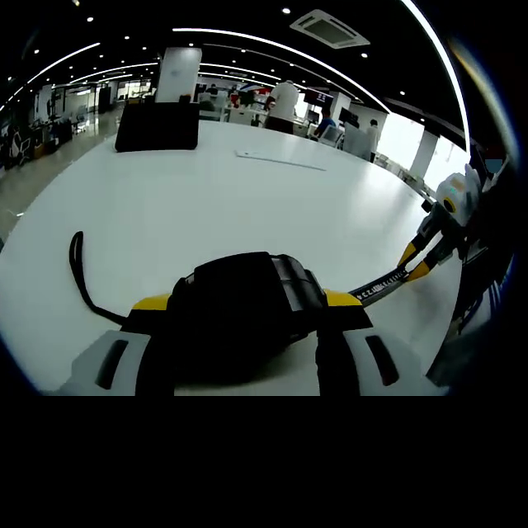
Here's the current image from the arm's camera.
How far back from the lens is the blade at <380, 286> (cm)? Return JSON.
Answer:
{"result_cm": 16.5}
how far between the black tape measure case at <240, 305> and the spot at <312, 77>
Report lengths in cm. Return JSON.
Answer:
{"result_cm": 704.7}
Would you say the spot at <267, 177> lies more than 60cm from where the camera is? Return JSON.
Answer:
{"result": false}
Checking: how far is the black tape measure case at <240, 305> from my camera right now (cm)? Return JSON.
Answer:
{"result_cm": 5.8}
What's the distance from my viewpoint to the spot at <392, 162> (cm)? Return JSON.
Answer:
{"result_cm": 401.2}
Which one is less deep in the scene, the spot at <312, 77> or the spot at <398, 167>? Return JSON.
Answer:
{"result": "spot at <398, 167>"}
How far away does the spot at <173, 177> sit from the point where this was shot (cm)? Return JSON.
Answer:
{"result_cm": 27.5}
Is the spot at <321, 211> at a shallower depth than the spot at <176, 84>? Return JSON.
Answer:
{"result": true}
